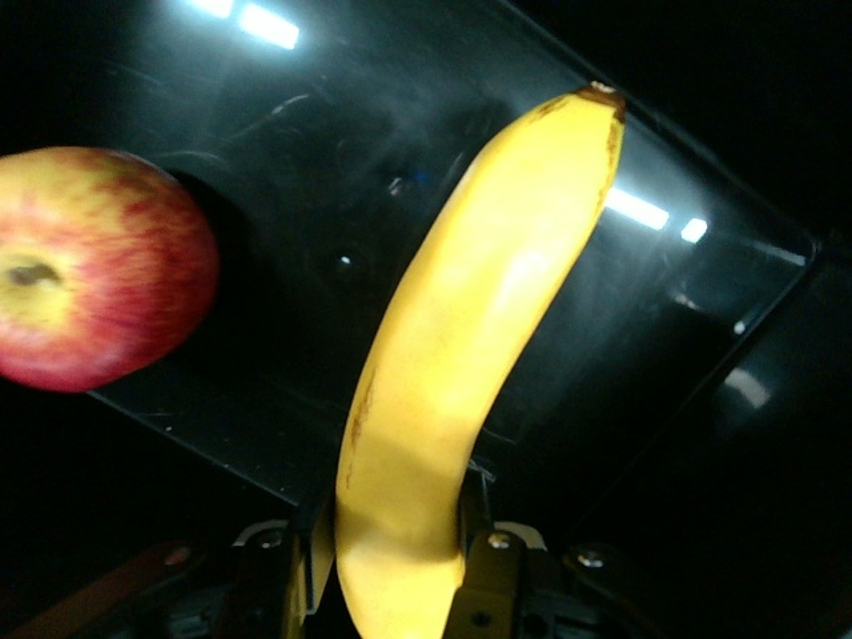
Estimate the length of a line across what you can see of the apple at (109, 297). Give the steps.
Actual size ~ 7.0 cm
Opposite edges: (109, 151), (109, 381)
Apparent size = 381 - 151 = 230 px
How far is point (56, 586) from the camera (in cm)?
16.3
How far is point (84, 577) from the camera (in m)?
0.171
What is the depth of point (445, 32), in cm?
17.7
